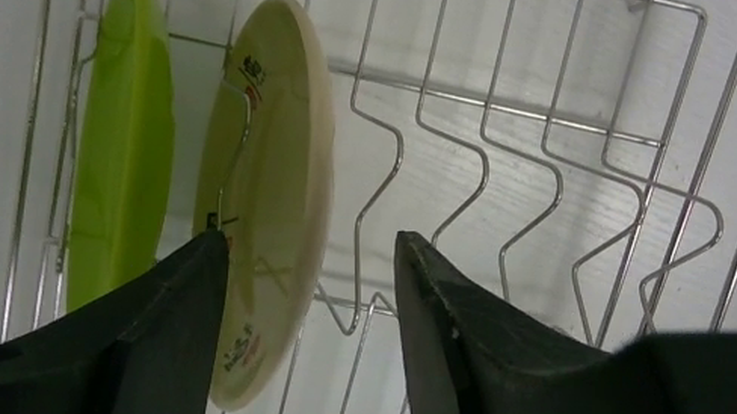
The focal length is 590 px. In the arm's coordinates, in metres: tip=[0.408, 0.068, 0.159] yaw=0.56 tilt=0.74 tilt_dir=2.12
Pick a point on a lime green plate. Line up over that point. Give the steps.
Lime green plate: pixel (123, 166)
Going straight down, the gripper lands at: (303, 216)
Gap right in the picture ≈ -0.055 m
Gap up in the picture ≈ 0.012 m
Picture right, in the arm's axes = (cos(yaw), sin(yaw)) = (cos(0.56), sin(0.56)) = (0.847, 0.531)
Picture up, in the arm's axes = (-sin(yaw), cos(yaw)) = (-0.531, 0.847)
Move = gap right × picture right + gap up × picture up = -0.055 × (0.847, 0.531) + 0.012 × (-0.531, 0.847) = (-0.053, -0.019) m
Goal = tip + move = (0.408, 0.068) + (-0.053, -0.019) = (0.355, 0.049) m
Length of the move = √((-0.053)² + (-0.019)²) = 0.056 m
Already lined up (within 0.02 m)? 0.056 ≥ 0.02, so no
